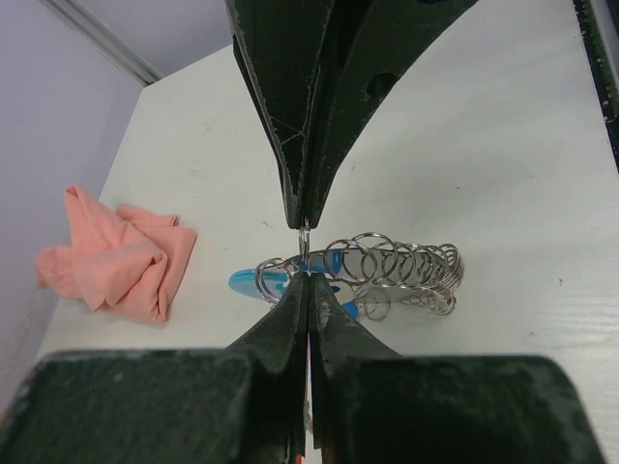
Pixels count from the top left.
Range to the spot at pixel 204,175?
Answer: Approx. 51.0 cm
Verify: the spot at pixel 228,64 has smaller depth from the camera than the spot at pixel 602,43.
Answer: No
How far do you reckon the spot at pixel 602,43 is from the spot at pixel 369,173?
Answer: Approx. 21.3 cm
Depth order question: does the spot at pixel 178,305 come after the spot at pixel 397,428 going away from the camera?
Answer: Yes
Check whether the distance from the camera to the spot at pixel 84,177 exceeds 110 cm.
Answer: No
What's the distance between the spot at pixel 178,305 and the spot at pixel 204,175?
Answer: Approx. 18.1 cm
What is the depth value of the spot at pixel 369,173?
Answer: Approx. 36.8 cm
